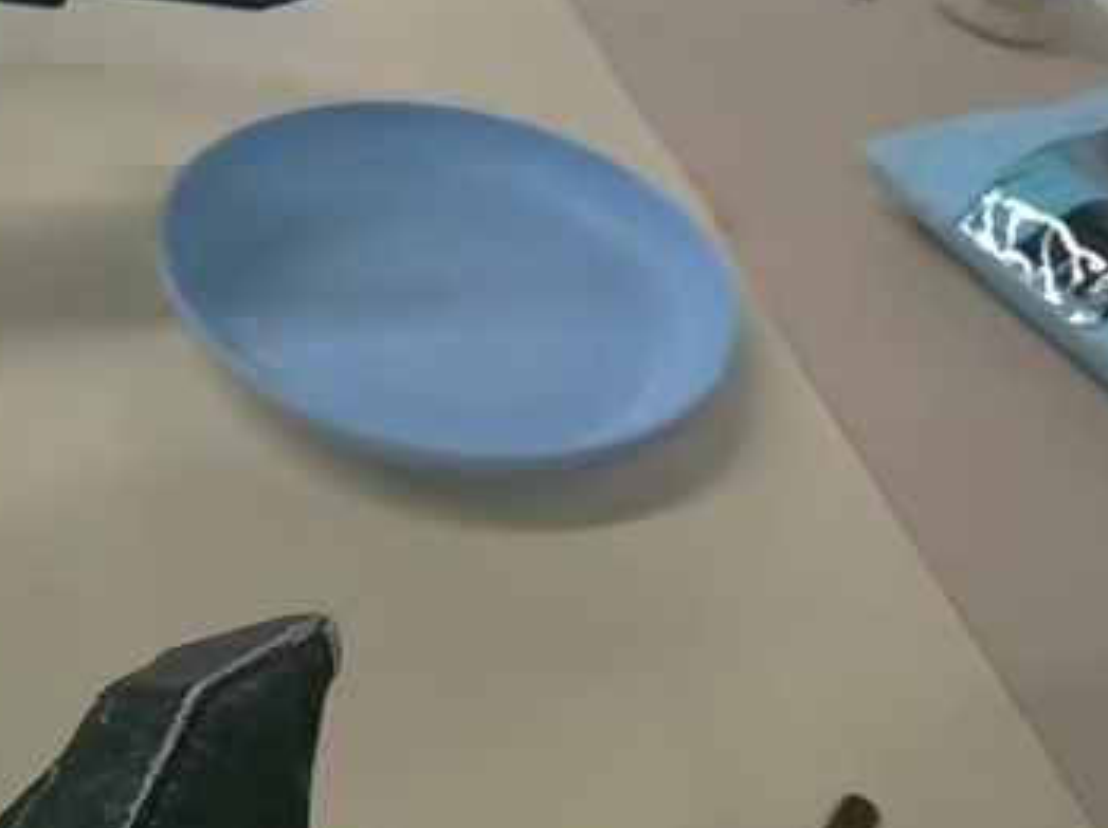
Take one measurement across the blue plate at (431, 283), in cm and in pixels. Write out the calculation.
Real size: about 18.2 cm
Opposite edges: (168, 218), (728, 358)
Size in the image = sqrt((728 - 168)^2 + (358 - 218)^2) = 577 px
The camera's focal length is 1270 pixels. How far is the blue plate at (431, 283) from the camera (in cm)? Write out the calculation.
Depth = focal length * real size / size in the image = 1270 * 18.2 / 577 = 40.1 cm
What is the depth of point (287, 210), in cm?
42.9
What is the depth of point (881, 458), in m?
0.434
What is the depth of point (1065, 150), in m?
0.528
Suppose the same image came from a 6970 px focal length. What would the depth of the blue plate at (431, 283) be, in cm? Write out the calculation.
Depth = focal length * real size / size in the image = 6970 * 18.2 / 577 = 219.9 cm
